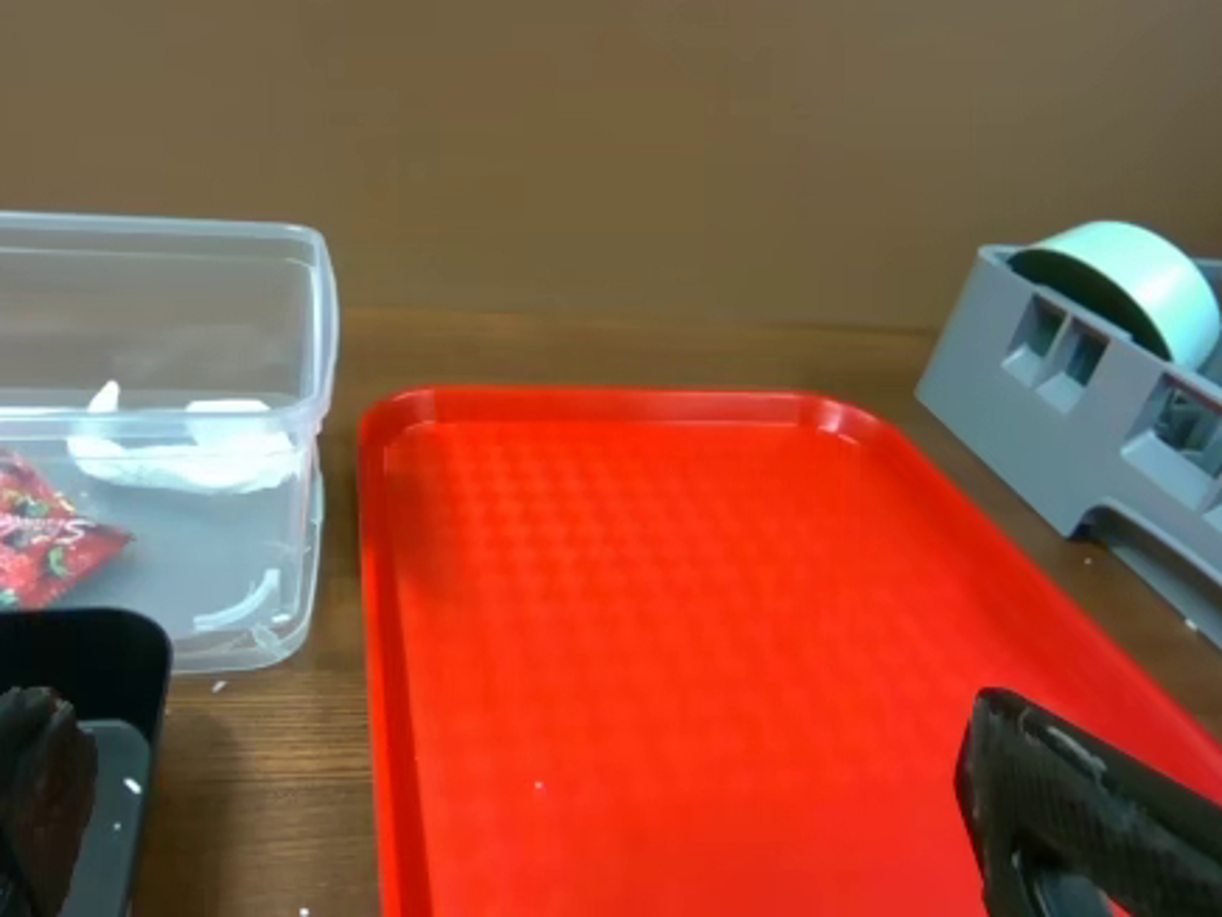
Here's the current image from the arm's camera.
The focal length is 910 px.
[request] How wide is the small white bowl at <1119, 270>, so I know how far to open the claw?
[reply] 50 millimetres
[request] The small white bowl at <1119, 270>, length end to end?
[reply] 95 millimetres
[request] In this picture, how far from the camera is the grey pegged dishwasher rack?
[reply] 431 millimetres
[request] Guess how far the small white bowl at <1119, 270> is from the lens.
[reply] 463 millimetres
